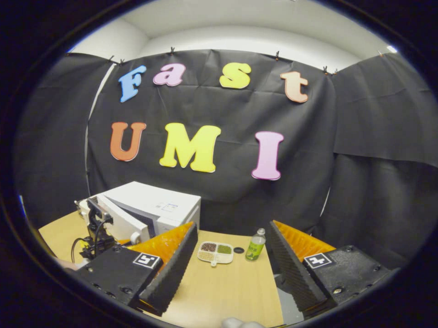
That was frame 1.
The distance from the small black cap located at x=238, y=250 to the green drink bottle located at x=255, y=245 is 6 inches.
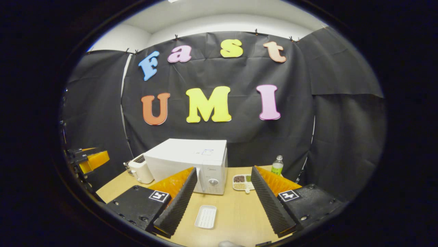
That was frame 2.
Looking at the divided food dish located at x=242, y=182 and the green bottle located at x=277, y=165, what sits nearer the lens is the green bottle.
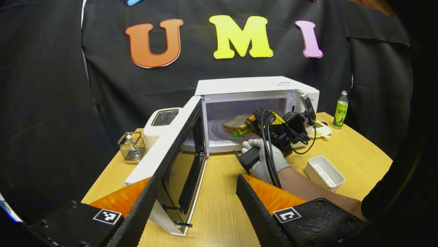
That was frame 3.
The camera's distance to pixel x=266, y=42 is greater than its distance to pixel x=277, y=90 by 12 inches.
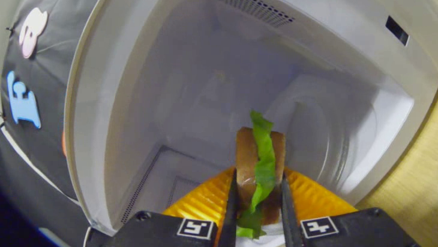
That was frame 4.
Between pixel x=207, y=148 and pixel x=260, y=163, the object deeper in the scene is pixel x=207, y=148.
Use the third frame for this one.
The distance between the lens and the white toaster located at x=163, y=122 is 18 inches.
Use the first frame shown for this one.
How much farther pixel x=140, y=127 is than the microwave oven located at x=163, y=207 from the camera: 13 inches.
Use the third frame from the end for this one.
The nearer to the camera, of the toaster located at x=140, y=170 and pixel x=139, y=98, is the toaster located at x=140, y=170.
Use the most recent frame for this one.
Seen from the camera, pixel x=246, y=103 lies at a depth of 14 inches.
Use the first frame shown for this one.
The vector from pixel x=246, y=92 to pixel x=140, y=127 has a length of 29 inches.
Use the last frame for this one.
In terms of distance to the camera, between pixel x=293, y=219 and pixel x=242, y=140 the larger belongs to pixel x=242, y=140.
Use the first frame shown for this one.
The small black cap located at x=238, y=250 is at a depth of 23 inches.
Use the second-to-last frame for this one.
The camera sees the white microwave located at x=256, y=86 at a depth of 19 inches.
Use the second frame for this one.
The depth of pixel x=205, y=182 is 17 inches.
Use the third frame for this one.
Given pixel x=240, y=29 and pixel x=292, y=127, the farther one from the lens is pixel x=240, y=29.
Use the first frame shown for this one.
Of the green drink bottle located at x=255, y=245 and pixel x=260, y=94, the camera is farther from pixel x=260, y=94.
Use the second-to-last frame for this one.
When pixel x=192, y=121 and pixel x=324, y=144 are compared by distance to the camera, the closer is pixel x=192, y=121.
